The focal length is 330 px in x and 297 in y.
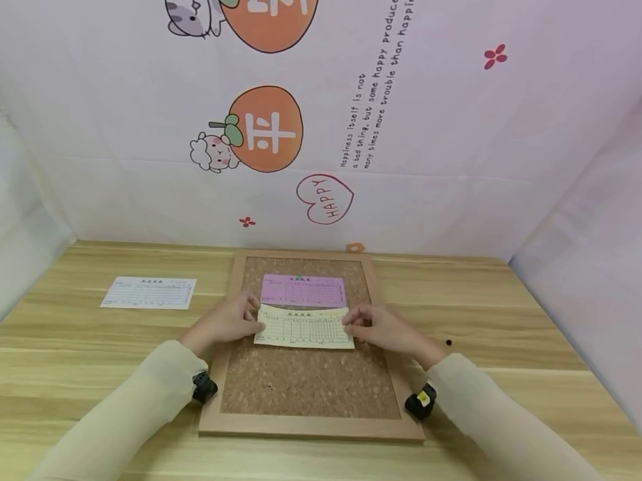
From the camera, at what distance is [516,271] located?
80.3 cm

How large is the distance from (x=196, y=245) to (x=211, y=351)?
31.0 centimetres

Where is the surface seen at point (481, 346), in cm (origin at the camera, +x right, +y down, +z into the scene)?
(27.5, 20.5, 60.5)

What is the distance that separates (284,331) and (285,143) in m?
0.354

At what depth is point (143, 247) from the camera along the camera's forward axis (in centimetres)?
71.9

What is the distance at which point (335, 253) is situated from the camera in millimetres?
752

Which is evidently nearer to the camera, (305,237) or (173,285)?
(173,285)

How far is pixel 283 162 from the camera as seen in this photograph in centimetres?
57.7

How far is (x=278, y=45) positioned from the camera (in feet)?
1.433

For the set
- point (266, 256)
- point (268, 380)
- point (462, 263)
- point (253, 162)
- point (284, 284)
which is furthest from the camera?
point (462, 263)

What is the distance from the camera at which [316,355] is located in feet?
1.737

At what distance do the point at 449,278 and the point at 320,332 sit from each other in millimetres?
337

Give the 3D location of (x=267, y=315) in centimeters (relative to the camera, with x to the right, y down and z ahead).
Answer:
(-9.4, 14.6, 56.9)

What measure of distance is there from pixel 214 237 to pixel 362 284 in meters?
0.341

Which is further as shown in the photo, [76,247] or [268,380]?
[76,247]

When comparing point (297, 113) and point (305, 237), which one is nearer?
point (297, 113)

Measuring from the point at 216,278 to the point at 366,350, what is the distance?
0.330 meters

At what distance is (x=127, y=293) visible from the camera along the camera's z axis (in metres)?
0.594

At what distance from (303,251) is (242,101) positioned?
0.373 m

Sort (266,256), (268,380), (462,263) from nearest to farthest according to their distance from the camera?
1. (268,380)
2. (266,256)
3. (462,263)

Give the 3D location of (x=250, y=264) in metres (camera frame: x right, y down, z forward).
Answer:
(-0.150, 0.058, 0.688)

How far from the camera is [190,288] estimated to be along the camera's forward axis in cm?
62.8

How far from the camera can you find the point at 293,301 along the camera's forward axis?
0.619 metres
